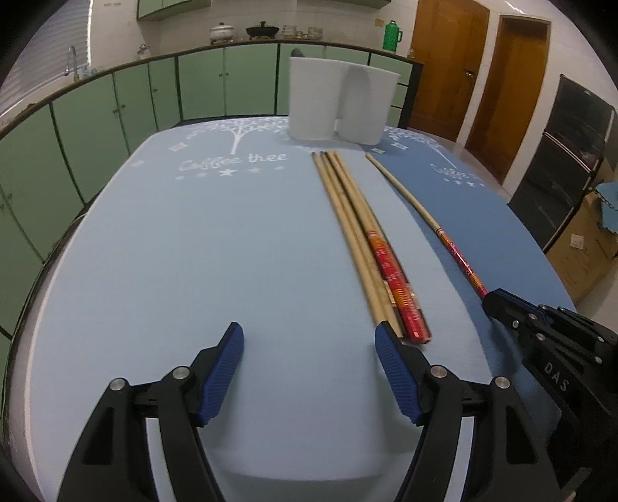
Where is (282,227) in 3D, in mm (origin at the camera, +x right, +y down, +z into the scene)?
(-21, -27, 184)

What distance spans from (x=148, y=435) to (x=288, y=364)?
93 millimetres

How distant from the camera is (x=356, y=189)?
0.215 metres

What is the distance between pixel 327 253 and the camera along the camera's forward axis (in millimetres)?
171

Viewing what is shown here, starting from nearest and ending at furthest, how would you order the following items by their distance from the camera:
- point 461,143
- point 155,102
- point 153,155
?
point 153,155 < point 155,102 < point 461,143

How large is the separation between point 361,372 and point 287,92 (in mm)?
2163

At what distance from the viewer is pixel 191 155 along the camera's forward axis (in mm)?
260

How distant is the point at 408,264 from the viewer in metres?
0.172

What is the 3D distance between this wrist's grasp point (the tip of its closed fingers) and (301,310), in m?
0.012

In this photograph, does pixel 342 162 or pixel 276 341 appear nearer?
pixel 276 341

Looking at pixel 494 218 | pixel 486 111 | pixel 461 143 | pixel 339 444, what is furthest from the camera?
pixel 461 143

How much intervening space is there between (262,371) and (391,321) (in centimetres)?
8.0

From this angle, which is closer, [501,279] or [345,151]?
[501,279]

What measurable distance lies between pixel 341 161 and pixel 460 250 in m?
0.160

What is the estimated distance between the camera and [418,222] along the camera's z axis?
0.207 m

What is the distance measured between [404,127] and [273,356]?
231.8 cm

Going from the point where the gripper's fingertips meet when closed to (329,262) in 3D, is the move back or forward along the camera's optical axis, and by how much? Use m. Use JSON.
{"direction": "forward", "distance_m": 0.036}

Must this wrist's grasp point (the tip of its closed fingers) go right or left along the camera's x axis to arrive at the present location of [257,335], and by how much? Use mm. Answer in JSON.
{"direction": "left", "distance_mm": 29}

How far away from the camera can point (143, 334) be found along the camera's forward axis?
0.379ft

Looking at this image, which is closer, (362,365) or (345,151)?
(362,365)

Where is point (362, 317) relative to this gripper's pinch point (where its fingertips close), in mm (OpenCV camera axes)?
(33, -1, 10)

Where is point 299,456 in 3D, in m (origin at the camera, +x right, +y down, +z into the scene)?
(-0.005, 0.094, 0.087)

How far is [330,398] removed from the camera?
0.108 meters

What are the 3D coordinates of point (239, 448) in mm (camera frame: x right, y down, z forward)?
(-34, 91, 86)

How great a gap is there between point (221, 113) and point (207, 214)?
2203 millimetres

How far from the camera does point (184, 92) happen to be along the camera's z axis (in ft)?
5.082

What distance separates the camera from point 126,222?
17.5 centimetres
